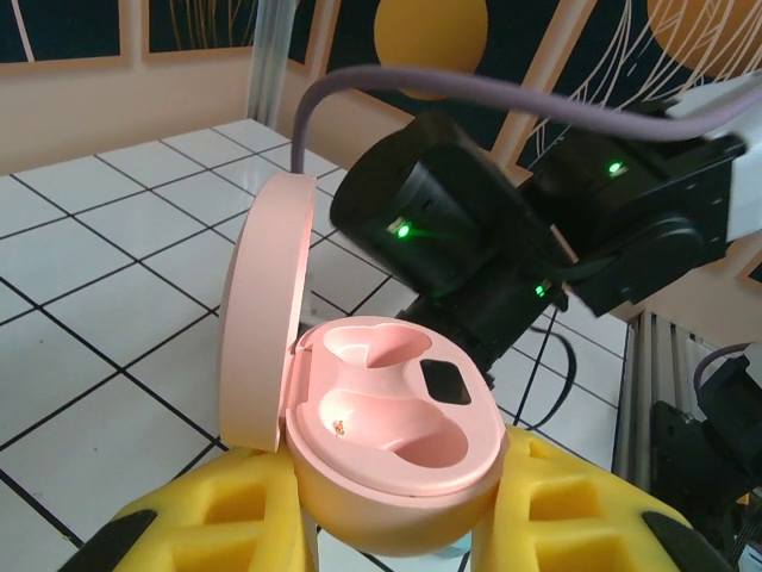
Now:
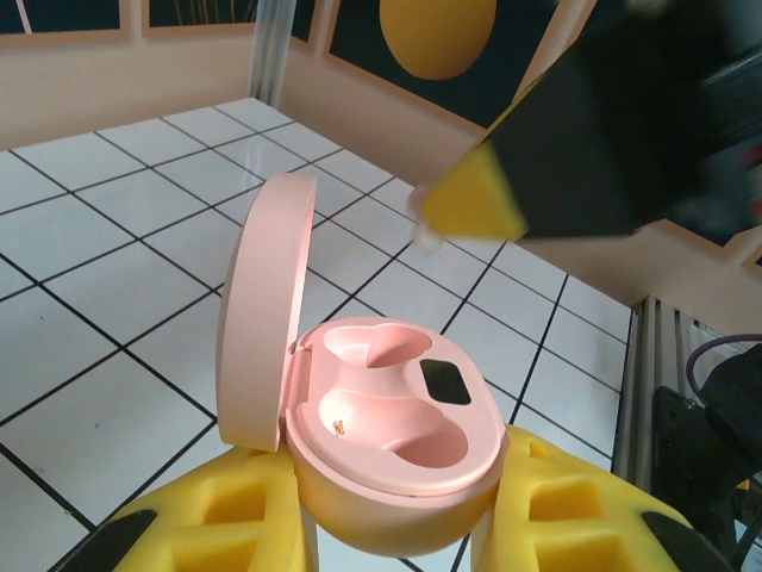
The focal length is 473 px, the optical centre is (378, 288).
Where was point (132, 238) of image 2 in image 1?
[131, 260]
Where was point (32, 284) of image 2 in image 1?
[32, 307]
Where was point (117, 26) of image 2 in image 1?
[117, 53]
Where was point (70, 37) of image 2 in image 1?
[72, 64]
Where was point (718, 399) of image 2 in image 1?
[712, 411]
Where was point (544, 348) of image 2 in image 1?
[541, 364]
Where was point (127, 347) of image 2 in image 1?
[127, 369]
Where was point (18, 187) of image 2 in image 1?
[19, 211]
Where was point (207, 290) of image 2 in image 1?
[206, 311]
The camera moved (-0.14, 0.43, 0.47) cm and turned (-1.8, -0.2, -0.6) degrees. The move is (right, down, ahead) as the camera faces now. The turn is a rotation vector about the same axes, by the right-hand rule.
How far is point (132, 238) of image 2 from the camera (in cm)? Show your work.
Same point in image 1: (131, 260)
Lens distortion: small
Without the rotation = (131, 260) rotated by (1.8, 0.2, 0.6) degrees = (133, 243)
Parallax in y = 243 - 238 = 5 px, too small to triangulate
Estimated depth ≈ 46.8 cm
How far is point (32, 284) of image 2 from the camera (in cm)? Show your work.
Same point in image 1: (32, 307)
Lens distortion: small
Without the rotation = (32, 307) rotated by (1.8, 0.2, 0.6) degrees = (35, 288)
Parallax in y = 288 - 284 = 4 px, too small to triangulate
Estimated depth ≈ 39.3 cm
